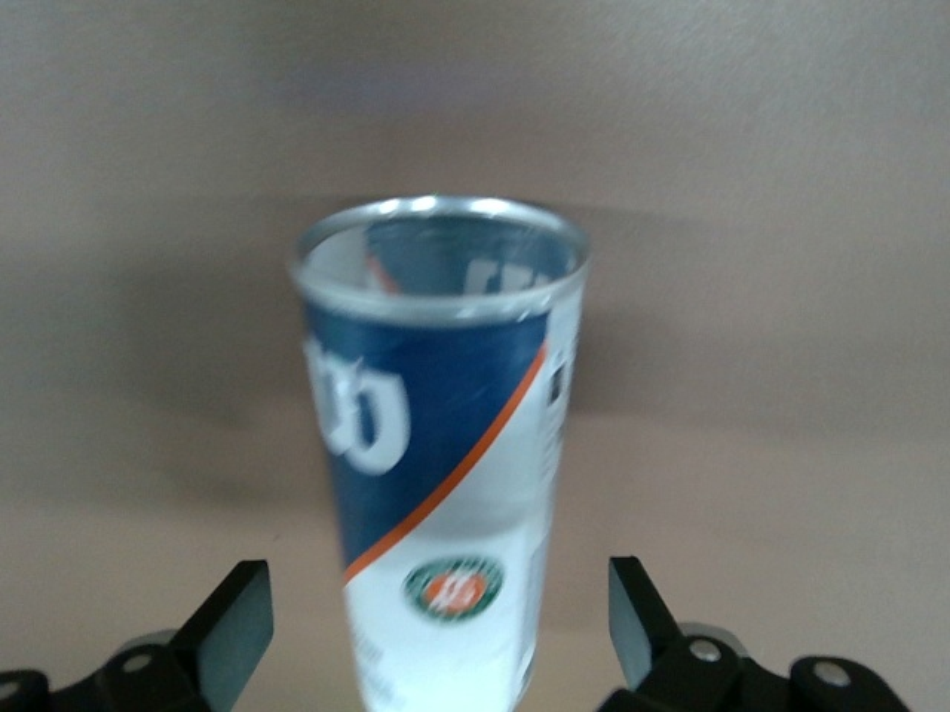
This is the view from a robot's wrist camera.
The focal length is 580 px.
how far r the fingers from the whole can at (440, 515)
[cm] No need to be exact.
2 centimeters
